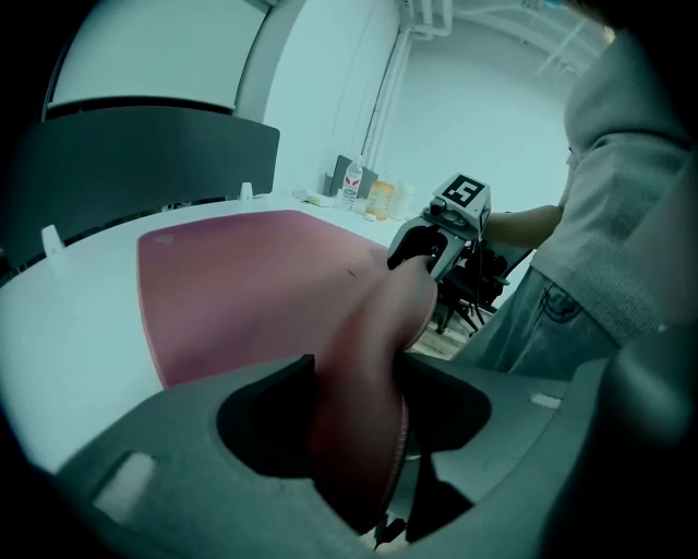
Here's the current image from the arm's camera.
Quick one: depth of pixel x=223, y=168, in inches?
About 13.6 in.
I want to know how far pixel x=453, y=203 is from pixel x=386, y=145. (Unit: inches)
About 63.7 in.
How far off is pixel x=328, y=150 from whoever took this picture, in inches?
About 32.8 in.
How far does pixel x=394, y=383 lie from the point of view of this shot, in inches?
About 3.2 in.
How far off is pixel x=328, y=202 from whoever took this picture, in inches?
About 24.8 in.
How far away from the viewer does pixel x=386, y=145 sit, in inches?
About 52.3 in.
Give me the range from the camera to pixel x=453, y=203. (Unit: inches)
About 8.8 in.
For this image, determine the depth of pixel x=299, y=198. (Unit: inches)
About 25.5 in.
